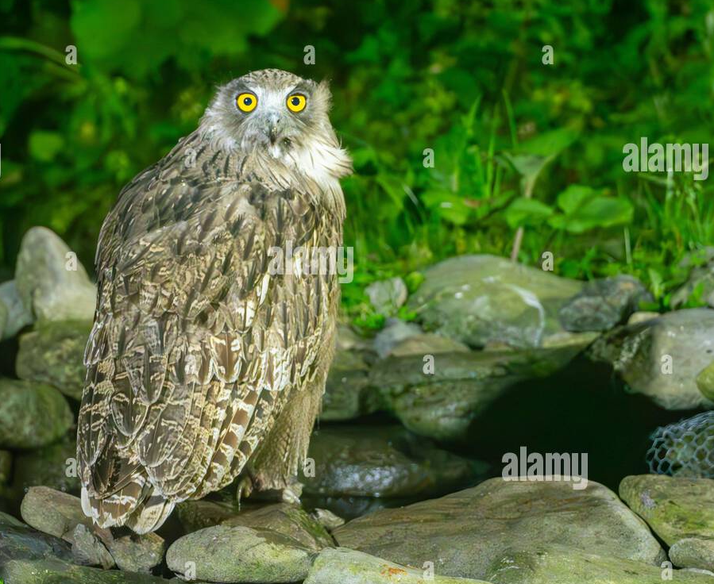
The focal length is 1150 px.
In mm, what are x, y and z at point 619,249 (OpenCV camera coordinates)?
(1597, -259, 7099)

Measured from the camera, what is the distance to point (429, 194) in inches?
266

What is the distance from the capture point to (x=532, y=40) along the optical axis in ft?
26.4

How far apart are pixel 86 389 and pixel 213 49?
12.8ft

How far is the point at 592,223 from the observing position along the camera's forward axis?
21.5 ft

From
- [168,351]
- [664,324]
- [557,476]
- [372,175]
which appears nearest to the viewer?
[168,351]

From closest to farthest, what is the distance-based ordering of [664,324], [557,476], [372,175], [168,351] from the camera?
[168,351] → [557,476] → [664,324] → [372,175]

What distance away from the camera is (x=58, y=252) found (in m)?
5.78

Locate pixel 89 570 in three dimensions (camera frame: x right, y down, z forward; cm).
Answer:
(-80, 84, 341)

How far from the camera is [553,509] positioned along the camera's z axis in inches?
156

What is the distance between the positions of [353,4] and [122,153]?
1921 mm

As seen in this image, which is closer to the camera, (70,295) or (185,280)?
(185,280)

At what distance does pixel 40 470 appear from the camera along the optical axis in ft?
15.6

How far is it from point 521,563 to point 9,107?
5053 millimetres

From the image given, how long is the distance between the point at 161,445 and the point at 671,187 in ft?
14.8

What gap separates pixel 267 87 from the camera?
12.1ft

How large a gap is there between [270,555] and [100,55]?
4060 millimetres

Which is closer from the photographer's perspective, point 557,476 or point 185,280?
point 185,280

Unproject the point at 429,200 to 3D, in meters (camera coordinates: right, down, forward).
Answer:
(0.42, -0.53, 6.73)

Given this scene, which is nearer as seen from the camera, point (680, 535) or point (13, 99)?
point (680, 535)

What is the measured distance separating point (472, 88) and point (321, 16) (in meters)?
1.14

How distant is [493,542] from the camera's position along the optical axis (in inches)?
146

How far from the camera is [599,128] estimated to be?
312 inches
